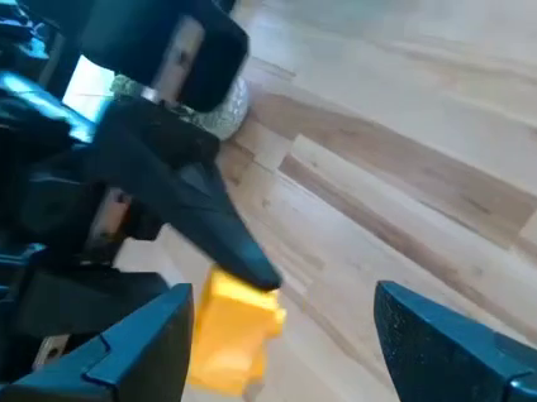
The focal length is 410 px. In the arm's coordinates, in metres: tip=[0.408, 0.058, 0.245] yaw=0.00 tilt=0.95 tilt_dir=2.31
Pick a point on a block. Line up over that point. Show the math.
Block: at (232, 331)
Going straight down, the gripper lands at: (508, 330)
Offset right in the image ~ -0.027 m
Offset up in the image ~ -0.007 m
Image right, in the arm's axes = (cos(yaw), sin(yaw)) = (cos(0.00), sin(0.00)) = (1.000, 0.000)
Image up, in the arm's axes = (-sin(yaw), cos(yaw)) = (0.000, 1.000)
Move = offset right * image right + offset up * image up = -0.027 * (1.000, 0.000) + (-0.007) * (0.000, 1.000) = (-0.027, -0.007) m
New position = tip + move = (0.408, 0.058) + (-0.027, -0.007) = (0.381, 0.051) m
Length of the move = sqrt((-0.027)**2 + (-0.007)**2) = 0.028 m
Lined up to begin with (within 0.02 m)? 0.028 >= 0.02, so no
